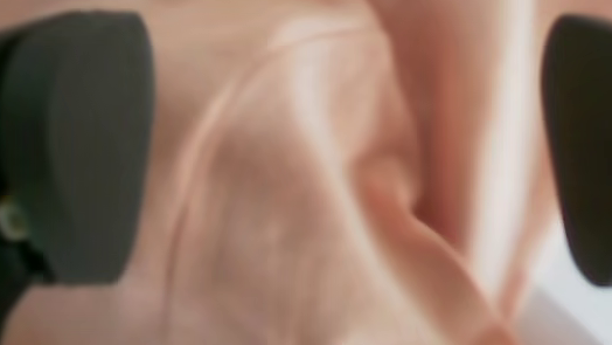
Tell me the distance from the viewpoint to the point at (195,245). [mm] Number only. 151
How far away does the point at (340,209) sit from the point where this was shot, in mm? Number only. 147
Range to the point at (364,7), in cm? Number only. 15
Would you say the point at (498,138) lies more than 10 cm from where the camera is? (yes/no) yes
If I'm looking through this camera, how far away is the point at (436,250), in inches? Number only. 6
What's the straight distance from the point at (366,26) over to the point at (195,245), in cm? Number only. 7
